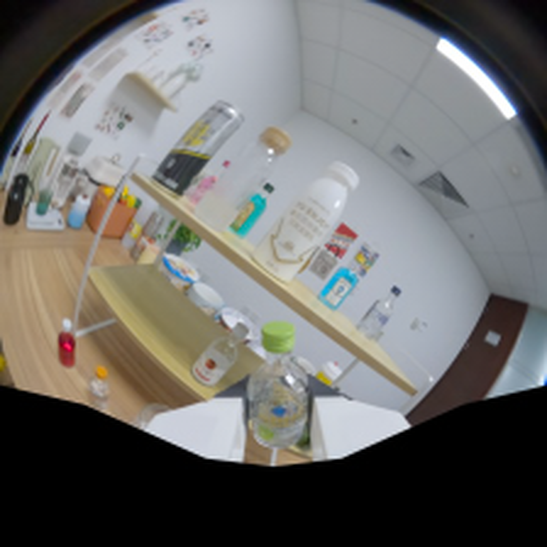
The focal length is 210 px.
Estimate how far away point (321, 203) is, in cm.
20.4
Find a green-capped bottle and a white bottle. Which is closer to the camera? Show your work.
Green-capped bottle: pixel (279, 396), depth ≈ 9.5 cm
White bottle: pixel (308, 220), depth ≈ 20.6 cm
Depths: 9.5 < 20.6
Closer: green-capped bottle
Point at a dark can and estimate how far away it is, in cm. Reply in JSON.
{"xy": [196, 150], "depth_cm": 21.7}
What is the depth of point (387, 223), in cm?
190.9
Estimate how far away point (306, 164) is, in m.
1.950
